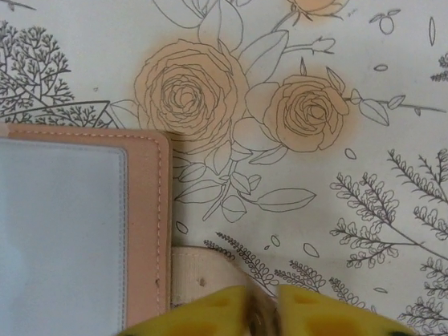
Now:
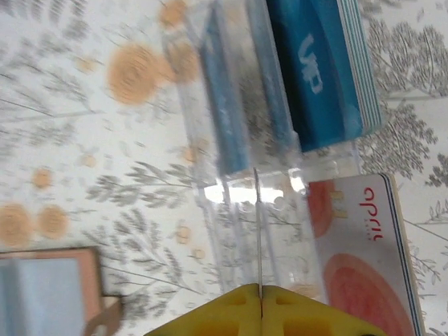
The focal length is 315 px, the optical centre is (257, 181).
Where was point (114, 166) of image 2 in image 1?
out of view
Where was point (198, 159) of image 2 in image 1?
out of view
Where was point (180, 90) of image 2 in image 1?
out of view
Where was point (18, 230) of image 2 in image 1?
[205, 109]
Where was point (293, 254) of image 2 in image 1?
out of view
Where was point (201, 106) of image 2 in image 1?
out of view
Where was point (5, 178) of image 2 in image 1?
out of view
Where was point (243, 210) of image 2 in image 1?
out of view
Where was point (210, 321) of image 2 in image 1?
on the gripper
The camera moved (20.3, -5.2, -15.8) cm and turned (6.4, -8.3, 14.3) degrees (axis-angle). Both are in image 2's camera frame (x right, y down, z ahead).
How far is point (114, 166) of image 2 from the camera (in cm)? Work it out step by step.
Match in image 1: out of view, so can't triangulate
Depth ≈ 24.9 cm
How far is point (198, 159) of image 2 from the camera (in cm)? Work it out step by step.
Match in image 1: out of view, so can't triangulate
Depth ≈ 23.5 cm
